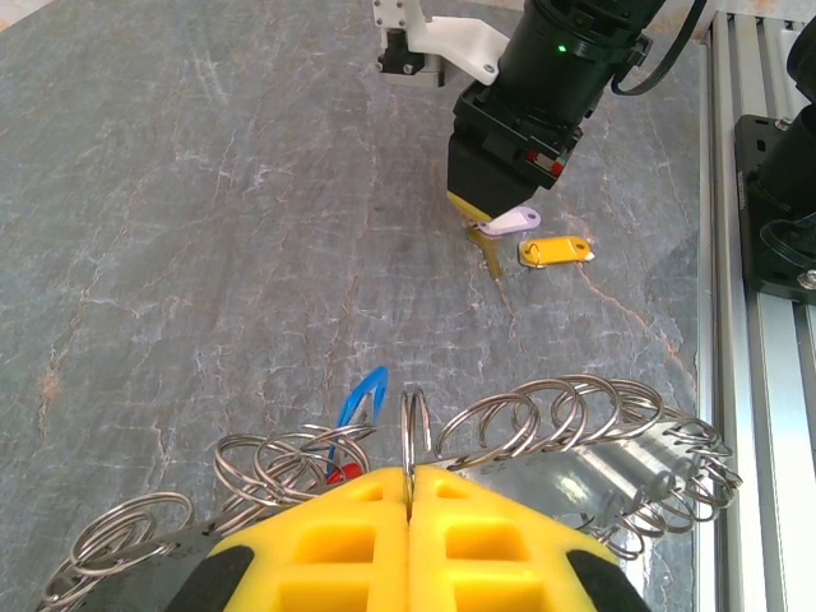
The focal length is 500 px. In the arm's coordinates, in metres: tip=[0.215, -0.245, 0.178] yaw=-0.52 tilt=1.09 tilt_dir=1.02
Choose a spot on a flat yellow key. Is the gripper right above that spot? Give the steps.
Flat yellow key: at (555, 251)
Going straight down, the gripper lands at: (400, 602)
Gap right in the image ≈ 0.108 m
Gap up in the image ≈ 0.212 m
Image right, in the arm's axes = (cos(yaw), sin(yaw)) = (cos(-0.52), sin(-0.52)) = (0.868, -0.497)
Image up, in the arm's axes = (-sin(yaw), cos(yaw)) = (0.497, 0.868)
Move = gap right * image right + gap up * image up = 0.108 * (0.868, -0.497) + 0.212 * (0.497, 0.868) = (0.199, 0.130) m
Goal = tip + move = (0.215, -0.245) + (0.199, 0.130) = (0.414, -0.115) m
Length of the move = sqrt(0.199^2 + 0.130^2) = 0.238 m
Lined up (within 0.02 m)? 0.238 >= 0.02, so no
